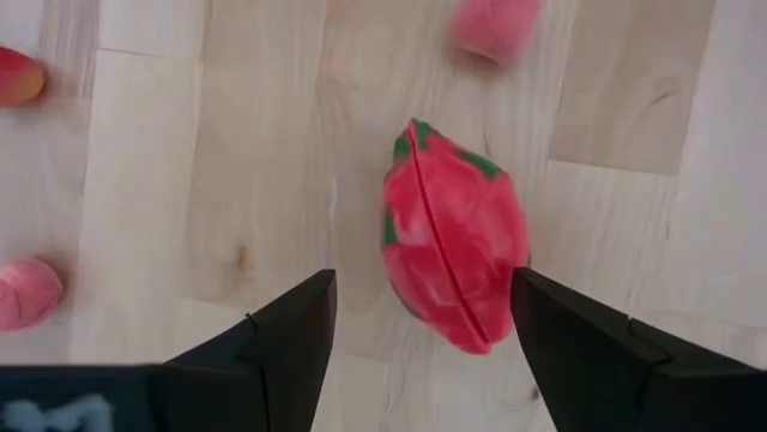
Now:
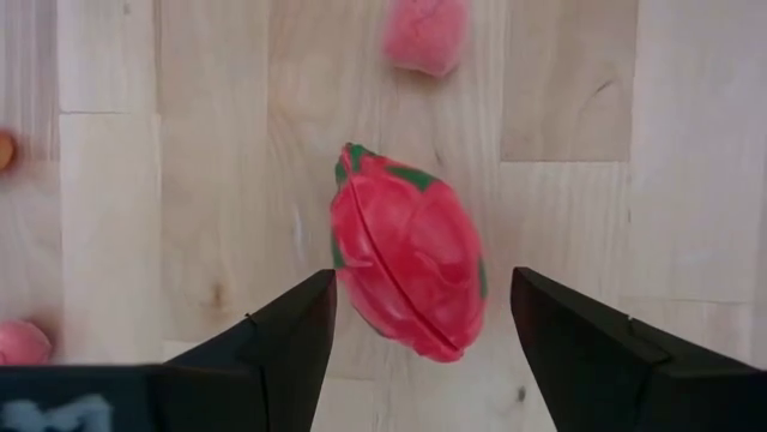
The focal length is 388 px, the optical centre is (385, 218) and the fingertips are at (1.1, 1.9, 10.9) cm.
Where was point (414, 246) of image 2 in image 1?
[472, 233]
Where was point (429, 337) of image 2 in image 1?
[467, 326]
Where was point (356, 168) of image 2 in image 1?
[422, 145]
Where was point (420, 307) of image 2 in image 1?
[465, 294]
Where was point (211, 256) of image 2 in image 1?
[239, 216]
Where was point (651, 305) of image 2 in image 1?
[673, 318]
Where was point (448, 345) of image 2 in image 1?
[483, 337]
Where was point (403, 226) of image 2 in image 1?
[465, 211]
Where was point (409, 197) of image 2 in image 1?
[475, 182]
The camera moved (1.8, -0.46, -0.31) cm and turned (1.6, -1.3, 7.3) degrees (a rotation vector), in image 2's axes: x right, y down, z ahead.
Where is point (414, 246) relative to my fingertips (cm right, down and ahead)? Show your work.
Match in image 1: (472, 233)
Lens distortion: small
Corrected for the turn = (472, 233) rotated by (-1.6, 1.3, -7.3) degrees = (483, 232)
Shift in x = 483 − 414 = 69 px
Pixels from centre = 483 − 385 = 98 px
Depth = (focal length × move right − pixels from centre × move ahead) ÷ shift = (388 × 1.8 − 98 × (-0.31)) ÷ 69 = (698.4 − (-30.38)) ÷ 69 = 728.78 ÷ 69 = 10.6 cm
Right of the camera = (x − centre x) × depth ÷ focal length = (414 − 385) × 10.6 ÷ 388 = 0.8 cm
Down from the camera = (y − centre y) × depth ÷ focal length = (246 − 218) × 10.6 ÷ 388 = 0.8 cm
Offset = (right, down, depth) − fingertips = (0.8, 0.8, 10.6) − (1.1, 1.9, 10.9) = (-0.3, -1.1, -0.3) cm
Would closing now pinch that exact spot? maybe
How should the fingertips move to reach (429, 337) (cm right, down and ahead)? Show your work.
Match in image 1: (467, 326)
Lens distortion: small
Corrected for the turn = (467, 326) rotated by (-1.6, 1.3, -7.3) degrees = (491, 326)
Shift in x = 491 − 429 = 62 px
Pixels from centre = 491 − 385 = 106 px
Depth = (focal length × move right − pixels from centre × move ahead) ÷ shift = (388 × 1.8 − 106 × (-0.31)) ÷ 62 = (698.4 − (-32.86)) ÷ 62 = 731.26 ÷ 62 = 11.8 cm
Right of the camera = (x − centre x) × depth ÷ focal length = (429 − 385) × 11.8 ÷ 388 = 1.3 cm
Down from the camera = (y − centre y) × depth ÷ focal length = (337 − 218) × 11.8 ÷ 388 = 3.6 cm
Offset = (right, down, depth) − fingertips = (1.3, 3.6, 11.8) − (1.1, 1.9, 10.9) = (0.2, 1.7, 0.9) cm
Would closing now pinch that exact spot? no
